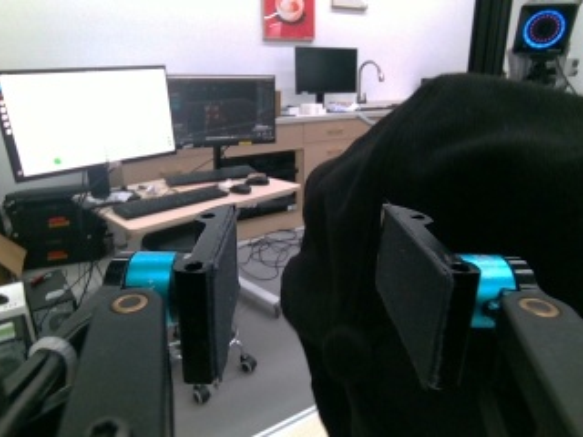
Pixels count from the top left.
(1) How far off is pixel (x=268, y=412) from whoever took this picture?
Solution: 1.37 m
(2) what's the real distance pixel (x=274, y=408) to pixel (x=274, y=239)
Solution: 1.57 m
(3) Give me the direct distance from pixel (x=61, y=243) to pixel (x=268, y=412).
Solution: 1.79 m
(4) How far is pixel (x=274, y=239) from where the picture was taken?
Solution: 2.87 m
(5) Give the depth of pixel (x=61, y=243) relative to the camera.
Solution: 2.40 m
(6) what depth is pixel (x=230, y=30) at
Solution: 2.94 m
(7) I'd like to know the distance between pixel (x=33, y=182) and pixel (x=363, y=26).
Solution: 2.92 m
